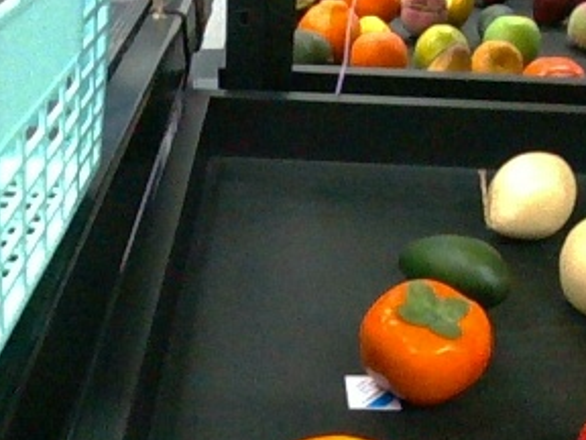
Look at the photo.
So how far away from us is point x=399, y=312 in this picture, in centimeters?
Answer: 57.0 centimeters.
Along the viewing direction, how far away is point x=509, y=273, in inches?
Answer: 29.5 inches.
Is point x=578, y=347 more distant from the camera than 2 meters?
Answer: Nope.
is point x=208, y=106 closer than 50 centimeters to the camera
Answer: Nope.
